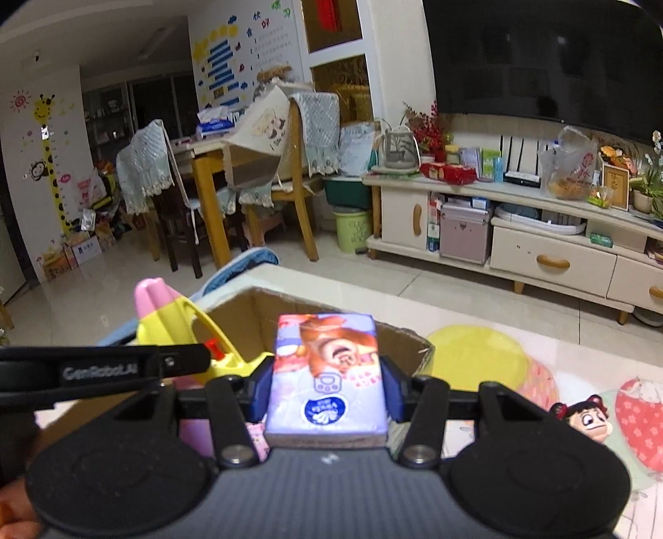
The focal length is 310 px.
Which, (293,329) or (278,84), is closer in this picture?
(293,329)

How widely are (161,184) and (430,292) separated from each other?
129.0 centimetres

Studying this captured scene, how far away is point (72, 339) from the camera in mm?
1234

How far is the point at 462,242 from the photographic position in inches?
44.50

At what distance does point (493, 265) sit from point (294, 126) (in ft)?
3.383

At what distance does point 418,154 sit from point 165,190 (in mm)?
1238

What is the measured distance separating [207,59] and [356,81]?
5.107 feet

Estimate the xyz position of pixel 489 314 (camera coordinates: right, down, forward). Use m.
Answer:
(0.572, 0.086, 1.013)

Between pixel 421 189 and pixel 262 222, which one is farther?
pixel 262 222

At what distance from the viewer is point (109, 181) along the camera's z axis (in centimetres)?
245.6

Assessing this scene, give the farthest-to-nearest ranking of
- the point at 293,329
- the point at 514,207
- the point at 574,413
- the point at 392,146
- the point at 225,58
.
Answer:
the point at 225,58 → the point at 392,146 → the point at 514,207 → the point at 574,413 → the point at 293,329

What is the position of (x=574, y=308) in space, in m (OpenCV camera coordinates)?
(0.953, 0.070, 0.929)

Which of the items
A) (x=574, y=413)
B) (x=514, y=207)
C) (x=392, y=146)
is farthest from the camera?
(x=392, y=146)

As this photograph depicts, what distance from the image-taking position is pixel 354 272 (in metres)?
1.408

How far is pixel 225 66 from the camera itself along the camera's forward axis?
185.7cm

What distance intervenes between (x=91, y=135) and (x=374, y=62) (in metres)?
3.523

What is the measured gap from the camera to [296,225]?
1958 mm

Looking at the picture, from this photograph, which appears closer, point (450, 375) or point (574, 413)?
point (574, 413)

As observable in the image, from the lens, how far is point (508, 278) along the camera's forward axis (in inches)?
42.13

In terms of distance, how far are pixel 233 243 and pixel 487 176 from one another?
1474 millimetres

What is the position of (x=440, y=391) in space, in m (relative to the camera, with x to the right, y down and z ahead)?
(0.033, 0.030, 0.086)

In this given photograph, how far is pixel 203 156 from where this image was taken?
1331mm

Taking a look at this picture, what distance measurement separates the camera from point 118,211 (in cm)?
269.4
